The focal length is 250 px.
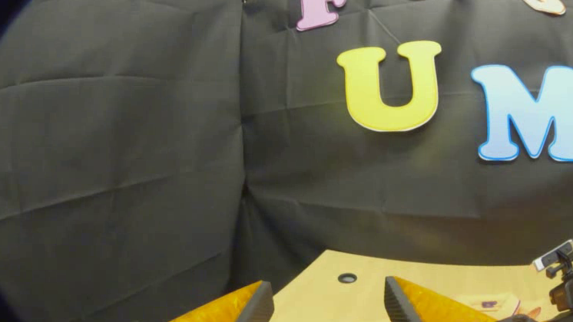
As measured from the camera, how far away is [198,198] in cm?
92.8

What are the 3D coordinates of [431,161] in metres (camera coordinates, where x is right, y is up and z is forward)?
(0.445, 0.002, 0.665)

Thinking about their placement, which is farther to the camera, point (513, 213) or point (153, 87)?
point (153, 87)

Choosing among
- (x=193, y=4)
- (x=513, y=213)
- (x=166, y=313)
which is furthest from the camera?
(x=193, y=4)

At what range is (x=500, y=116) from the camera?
1.697ft

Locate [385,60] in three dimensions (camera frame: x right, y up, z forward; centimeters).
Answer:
(34.5, 42.8, 77.8)

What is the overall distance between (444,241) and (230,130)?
101.6 centimetres

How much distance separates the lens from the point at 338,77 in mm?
885

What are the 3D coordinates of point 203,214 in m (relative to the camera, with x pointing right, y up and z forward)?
(-0.338, -0.237, 0.932)

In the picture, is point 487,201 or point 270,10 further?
point 270,10

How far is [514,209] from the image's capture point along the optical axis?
19.04 inches

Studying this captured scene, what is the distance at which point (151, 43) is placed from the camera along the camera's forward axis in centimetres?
84.4

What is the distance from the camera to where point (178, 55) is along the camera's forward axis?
3.128 ft

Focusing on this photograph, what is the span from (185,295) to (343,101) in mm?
1046

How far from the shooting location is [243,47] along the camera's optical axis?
1.253m

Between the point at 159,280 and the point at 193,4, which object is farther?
the point at 193,4

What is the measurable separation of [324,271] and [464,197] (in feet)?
1.708

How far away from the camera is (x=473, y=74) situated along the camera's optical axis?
22.43 inches

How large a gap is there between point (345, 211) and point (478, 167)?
19.27 inches

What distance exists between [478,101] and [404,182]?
0.393 m

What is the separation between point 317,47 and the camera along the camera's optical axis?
959 millimetres

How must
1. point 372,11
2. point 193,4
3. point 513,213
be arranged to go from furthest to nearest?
point 193,4
point 372,11
point 513,213

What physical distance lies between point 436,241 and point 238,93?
1.154 meters
